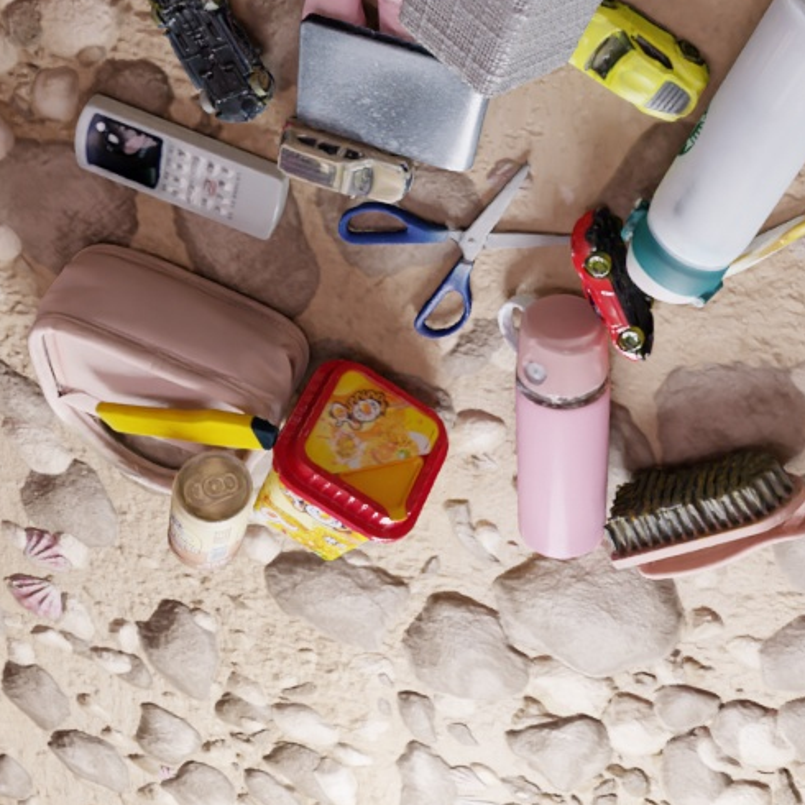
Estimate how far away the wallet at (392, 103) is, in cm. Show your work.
Edge pixels: (298, 65), (483, 124)
Physical span parallel to the image plane ≈ 11.9 cm
Span in the image = √((483 - 298)² + (124 - 65)²) = 194 px
Focal length ≈ 1510 px
Depth = focal length · physical span / span in the image = 1510 · 11.9 / 194 = 92.6 cm
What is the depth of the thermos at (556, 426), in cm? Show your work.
Edge pixels: (552, 293), (574, 558)
Physical span parallel to the image plane ≈ 18.5 cm
Span in the image = √((574 - 552)² + (558 - 293)²) = 266 px
Depth = focal length · physical span / span in the image = 1510 · 18.5 / 266 = 105.0 cm
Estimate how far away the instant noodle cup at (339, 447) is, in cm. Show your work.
Edge pixels: (398, 385), (307, 548)
Physical span parallel to the image plane ≈ 13.7 cm
Span in the image = √((398 - 307)² + (548 - 385)²) = 187 px
Depth = focal length · physical span / span in the image = 1510 · 13.7 / 187 = 110.6 cm
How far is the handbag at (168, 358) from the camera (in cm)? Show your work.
Edge pixels: (40, 299), (281, 420)
Physical span parallel to the image plane ≈ 20.5 cm
Span in the image = √((281 - 40)² + (420 - 299)²) = 270 px
Depth = focal length · physical span / span in the image = 1510 · 20.5 / 270 = 114.6 cm
